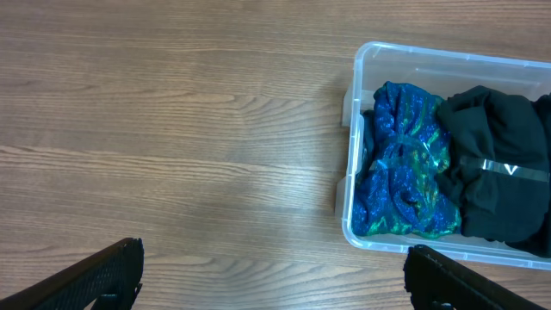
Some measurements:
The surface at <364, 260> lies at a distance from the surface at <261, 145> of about 26.3 cm.
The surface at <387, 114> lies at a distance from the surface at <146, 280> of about 46.0 cm.
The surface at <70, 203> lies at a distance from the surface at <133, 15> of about 36.3 cm.
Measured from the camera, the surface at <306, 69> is 52.0 cm away.
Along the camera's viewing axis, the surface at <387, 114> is 39.0 cm out.
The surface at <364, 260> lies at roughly 46.9 cm from the camera.
